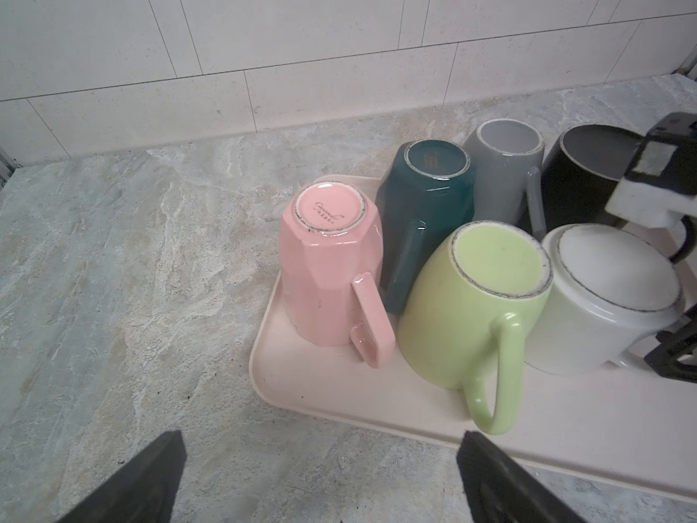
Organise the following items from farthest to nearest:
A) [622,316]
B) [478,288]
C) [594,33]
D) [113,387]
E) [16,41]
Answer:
[594,33] → [16,41] → [113,387] → [622,316] → [478,288]

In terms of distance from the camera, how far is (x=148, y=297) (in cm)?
27.8

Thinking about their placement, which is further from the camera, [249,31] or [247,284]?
[249,31]

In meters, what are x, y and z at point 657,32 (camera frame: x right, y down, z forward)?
(0.509, -0.354, 0.565)

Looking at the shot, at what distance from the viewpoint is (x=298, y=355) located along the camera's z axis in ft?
0.805

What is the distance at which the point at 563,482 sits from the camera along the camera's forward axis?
0.205 metres

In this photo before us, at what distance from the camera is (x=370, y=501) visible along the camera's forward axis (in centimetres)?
19.1

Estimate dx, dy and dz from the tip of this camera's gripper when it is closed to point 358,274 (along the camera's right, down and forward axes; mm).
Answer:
(15, -47, 102)

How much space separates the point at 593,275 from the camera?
20.7 cm

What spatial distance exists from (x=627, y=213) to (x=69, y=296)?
0.467m

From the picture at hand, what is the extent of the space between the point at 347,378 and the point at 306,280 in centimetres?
9.5

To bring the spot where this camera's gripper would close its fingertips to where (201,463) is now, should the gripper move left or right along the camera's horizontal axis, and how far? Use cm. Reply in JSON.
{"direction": "left", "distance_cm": 9.7}

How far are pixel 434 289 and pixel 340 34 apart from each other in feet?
1.356

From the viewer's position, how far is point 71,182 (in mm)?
384

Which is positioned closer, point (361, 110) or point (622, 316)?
point (622, 316)

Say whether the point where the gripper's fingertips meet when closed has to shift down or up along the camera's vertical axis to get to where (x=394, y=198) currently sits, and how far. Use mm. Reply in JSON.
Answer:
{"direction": "up", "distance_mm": 100}

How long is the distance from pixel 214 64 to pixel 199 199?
0.199m

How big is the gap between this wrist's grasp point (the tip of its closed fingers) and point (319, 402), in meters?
0.143

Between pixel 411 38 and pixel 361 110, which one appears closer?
pixel 411 38

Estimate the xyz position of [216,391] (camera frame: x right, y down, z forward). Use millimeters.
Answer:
(-110, 101, 227)

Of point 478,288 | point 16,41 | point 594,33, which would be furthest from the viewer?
point 594,33

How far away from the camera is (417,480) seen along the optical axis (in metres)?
0.200

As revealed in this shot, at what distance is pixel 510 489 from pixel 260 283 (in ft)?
0.848

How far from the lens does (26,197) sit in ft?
1.194

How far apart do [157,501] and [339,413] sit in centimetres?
16.5

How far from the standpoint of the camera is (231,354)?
0.246 meters

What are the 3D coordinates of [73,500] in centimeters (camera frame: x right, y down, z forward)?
(-19.4, 15.7, 17.8)
